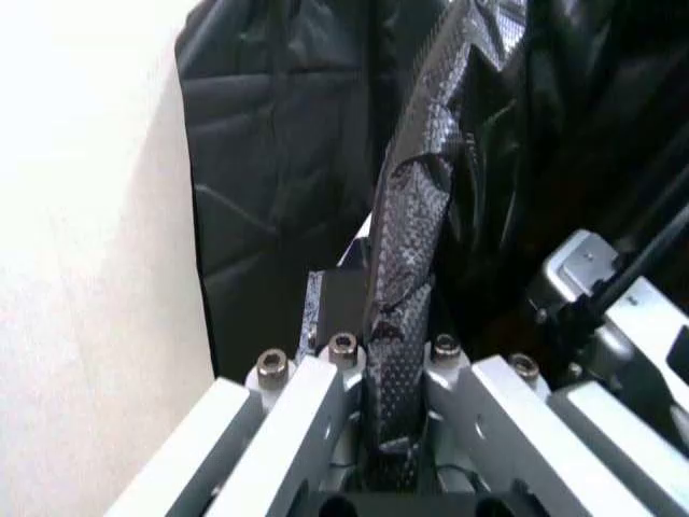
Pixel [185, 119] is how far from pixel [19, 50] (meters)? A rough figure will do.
roughly 0.14 m

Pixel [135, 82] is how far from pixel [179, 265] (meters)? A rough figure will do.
roughly 0.13 m

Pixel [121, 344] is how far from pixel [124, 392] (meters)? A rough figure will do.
roughly 0.05 m

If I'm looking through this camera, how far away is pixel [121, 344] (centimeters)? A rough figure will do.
36 cm from the camera.

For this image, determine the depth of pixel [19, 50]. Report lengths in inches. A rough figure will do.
The depth is 11 in.

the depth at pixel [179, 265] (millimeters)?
Its depth is about 358 mm.

